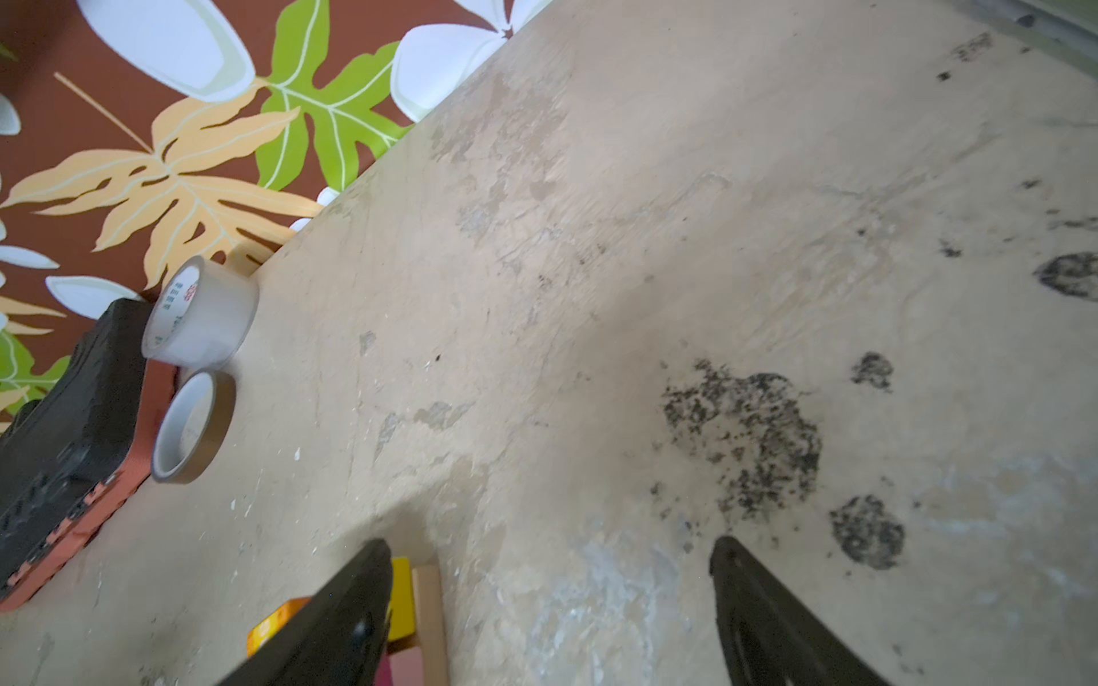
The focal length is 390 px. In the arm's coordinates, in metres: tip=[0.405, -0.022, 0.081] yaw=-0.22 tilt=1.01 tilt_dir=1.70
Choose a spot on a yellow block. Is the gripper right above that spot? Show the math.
Yellow block: at (402, 606)
Going straight down, the gripper lands at: (628, 553)
Offset right in the picture ≈ -0.092 m
Offset up in the picture ≈ -0.019 m
Picture right, in the arm's axes = (cos(yaw), sin(yaw)) = (cos(-0.22), sin(-0.22)) = (0.976, -0.218)
Picture up, in the arm's axes = (-sin(yaw), cos(yaw)) = (0.218, 0.976)
Move = offset right × picture right + offset up × picture up = -0.092 × (0.976, -0.218) + (-0.019) × (0.218, 0.976) = (-0.094, 0.002) m
Target = tip + move = (0.405, -0.022) + (-0.094, 0.002) = (0.311, -0.020) m
Distance to move = √((-0.094)² + 0.002²) = 0.094 m
Lined up (within 0.02 m)? 0.094 ≥ 0.02, so no
